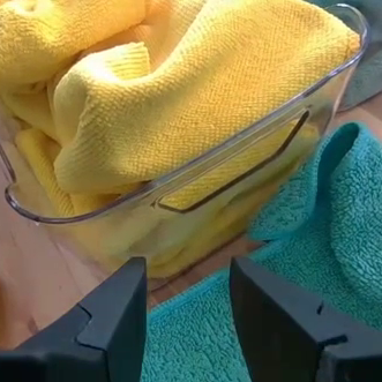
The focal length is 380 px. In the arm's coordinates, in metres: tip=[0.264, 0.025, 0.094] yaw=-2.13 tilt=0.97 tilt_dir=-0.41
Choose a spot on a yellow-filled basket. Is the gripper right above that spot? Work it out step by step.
Yellow-filled basket: pixel (163, 191)
Where the gripper would land: (222, 359)
Offset right in the image ≈ -0.013 m
Offset up in the image ≈ 0.046 m
Image right, in the arm's axes = (cos(yaw), sin(yaw)) = (cos(-2.13), sin(-2.13)) = (-0.531, -0.848)
Image up, in the arm's axes = (-sin(yaw), cos(yaw)) = (0.848, -0.531)
Move = offset right · image right + offset up · image up = -0.013 · (-0.531, -0.848) + 0.046 · (0.848, -0.531) = (0.046, -0.013) m
New position = tip + move = (0.264, 0.025) + (0.046, -0.013) = (0.310, 0.012) m
Distance to move = √(0.046² + (-0.013)²) = 0.048 m
Lined up (within 0.02 m)? 0.048 ≥ 0.02, so no
